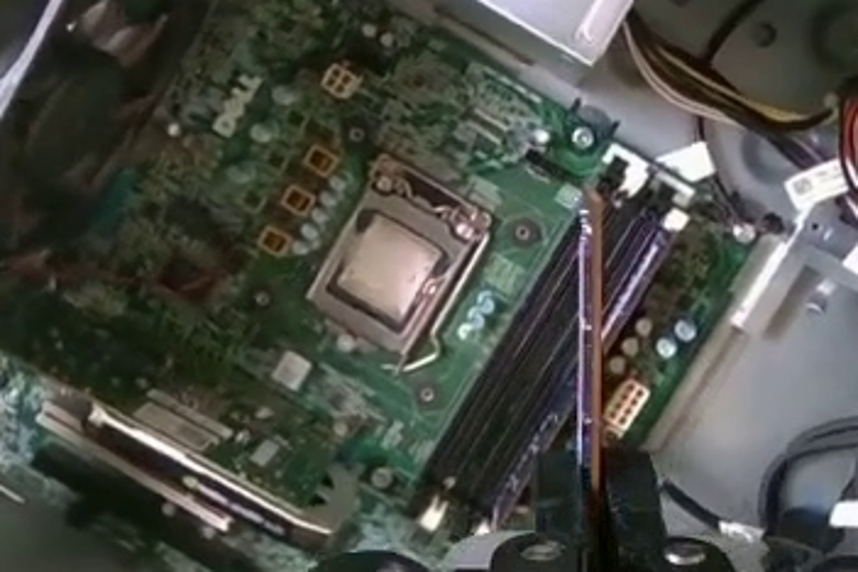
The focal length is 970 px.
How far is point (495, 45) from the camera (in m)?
0.38
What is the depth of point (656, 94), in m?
0.38
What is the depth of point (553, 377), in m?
0.37
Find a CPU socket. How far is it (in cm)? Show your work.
Position in the image: (411, 240)
Edges: (360, 338), (439, 186)
Size in pixels = √((439 - 360)² + (338 - 186)²) = 171 px
True size ≈ 6.7 cm
Depth = focal length · true size / size in pixels = 970 · 6.7 / 171 = 38.0 cm
